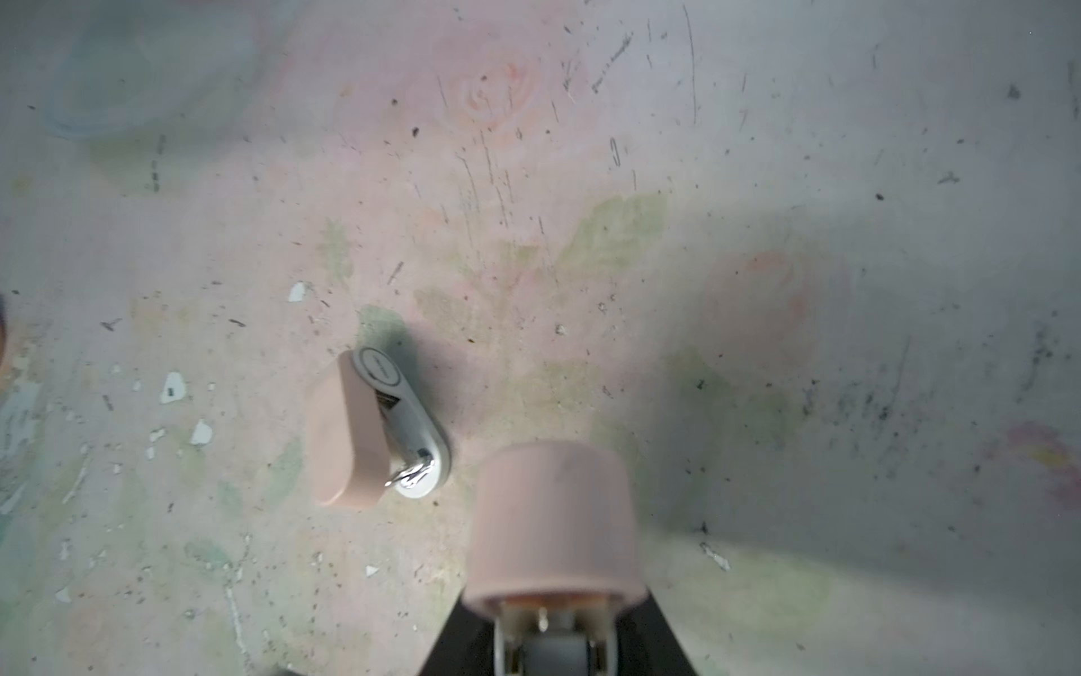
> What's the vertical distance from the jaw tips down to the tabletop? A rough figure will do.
61 millimetres.
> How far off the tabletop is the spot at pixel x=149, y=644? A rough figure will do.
0 millimetres.
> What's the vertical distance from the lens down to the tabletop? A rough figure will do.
156 millimetres.
